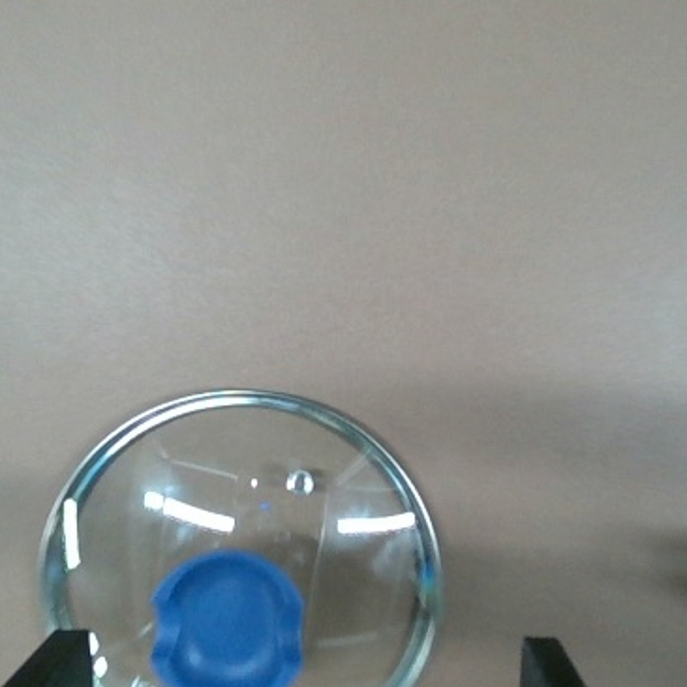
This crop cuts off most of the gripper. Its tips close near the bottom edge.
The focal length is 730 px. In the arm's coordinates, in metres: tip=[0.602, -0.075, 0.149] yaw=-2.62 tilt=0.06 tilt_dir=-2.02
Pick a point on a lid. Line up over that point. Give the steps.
Lid: pixel (265, 665)
Going straight down, the gripper lands at: (312, 529)
Gap right in the image ≈ -0.017 m
Gap up in the image ≈ -0.034 m
Image right, in the arm's axes = (cos(yaw), sin(yaw)) = (cos(-2.62), sin(-2.62)) = (-0.867, -0.498)
Image up, in the arm's axes = (-sin(yaw), cos(yaw)) = (0.498, -0.867)
Move = gap right × image right + gap up × image up = -0.017 × (-0.867, -0.498) + (-0.034) × (0.498, -0.867) = (-0.002, 0.038) m
Target = tip + move = (0.602, -0.075) + (-0.002, 0.038) = (0.600, -0.037) m
Distance to move = √((-0.002)² + 0.038²) = 0.038 m
Lined up before moving (within 0.02 m)? 0.038 ≥ 0.02, so no
